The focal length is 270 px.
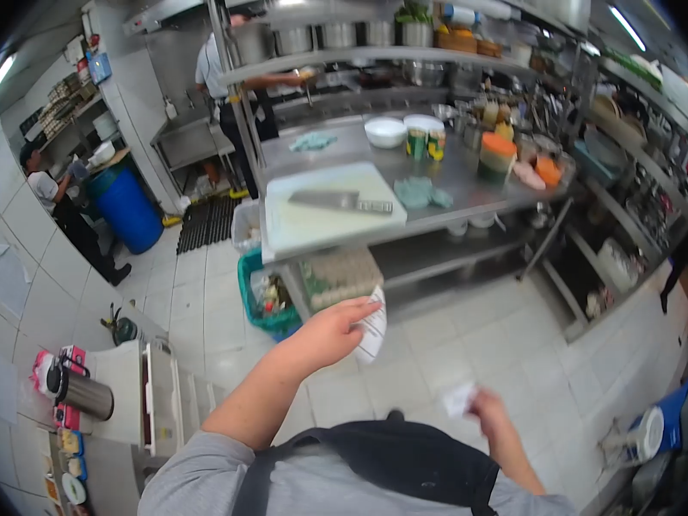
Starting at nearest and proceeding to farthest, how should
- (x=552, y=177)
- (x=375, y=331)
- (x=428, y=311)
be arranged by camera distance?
(x=375, y=331) → (x=552, y=177) → (x=428, y=311)

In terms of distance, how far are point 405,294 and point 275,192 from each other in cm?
90.6

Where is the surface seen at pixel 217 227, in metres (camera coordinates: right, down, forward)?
(-1.044, -0.254, 1.995)

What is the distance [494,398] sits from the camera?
41.3 cm

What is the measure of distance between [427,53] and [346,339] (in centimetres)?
233.3

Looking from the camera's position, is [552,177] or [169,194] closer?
[552,177]

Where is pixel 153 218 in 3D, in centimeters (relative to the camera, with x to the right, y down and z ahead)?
(-165.3, -36.2, 185.1)

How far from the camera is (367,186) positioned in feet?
2.677

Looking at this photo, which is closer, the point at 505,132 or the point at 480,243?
the point at 505,132

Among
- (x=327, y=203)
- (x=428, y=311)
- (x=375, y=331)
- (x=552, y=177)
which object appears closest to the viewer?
(x=375, y=331)

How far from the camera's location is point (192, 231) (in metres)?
2.004

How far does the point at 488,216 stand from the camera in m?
1.149

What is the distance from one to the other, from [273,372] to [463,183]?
1071 millimetres

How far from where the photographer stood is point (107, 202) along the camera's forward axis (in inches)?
56.11

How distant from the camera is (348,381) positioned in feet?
4.031

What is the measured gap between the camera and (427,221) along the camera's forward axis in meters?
0.758

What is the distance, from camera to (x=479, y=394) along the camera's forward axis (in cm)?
44.1

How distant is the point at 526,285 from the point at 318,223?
1443 mm

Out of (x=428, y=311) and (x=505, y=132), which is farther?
(x=428, y=311)

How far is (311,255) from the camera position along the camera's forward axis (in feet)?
3.553

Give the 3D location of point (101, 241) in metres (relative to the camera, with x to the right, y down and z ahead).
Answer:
(-2.016, -0.167, 1.498)

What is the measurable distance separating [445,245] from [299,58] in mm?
1146

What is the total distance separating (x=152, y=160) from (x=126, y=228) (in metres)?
0.628
